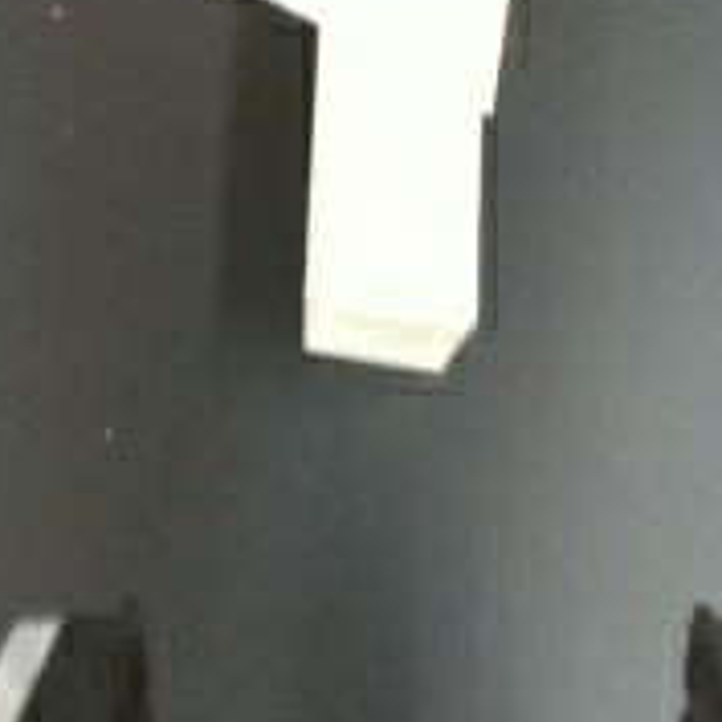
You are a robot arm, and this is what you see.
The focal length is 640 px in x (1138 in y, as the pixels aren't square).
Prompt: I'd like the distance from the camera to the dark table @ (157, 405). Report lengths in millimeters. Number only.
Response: 136

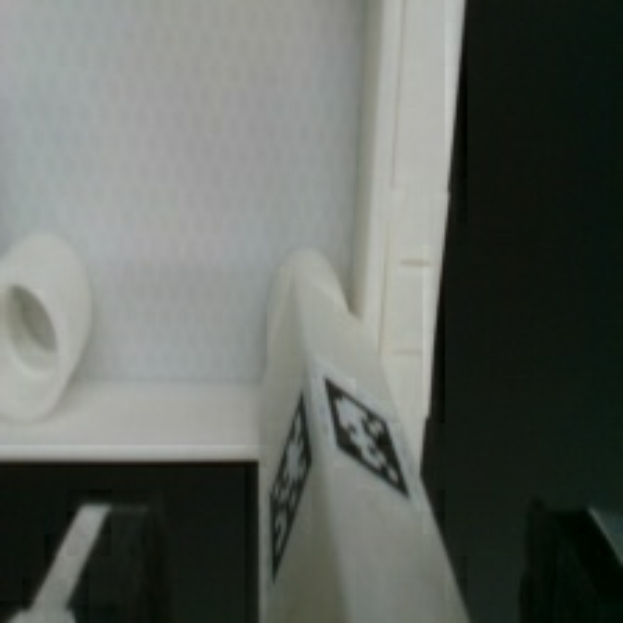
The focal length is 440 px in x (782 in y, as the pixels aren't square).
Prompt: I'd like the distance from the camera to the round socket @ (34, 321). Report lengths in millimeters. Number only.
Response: 175

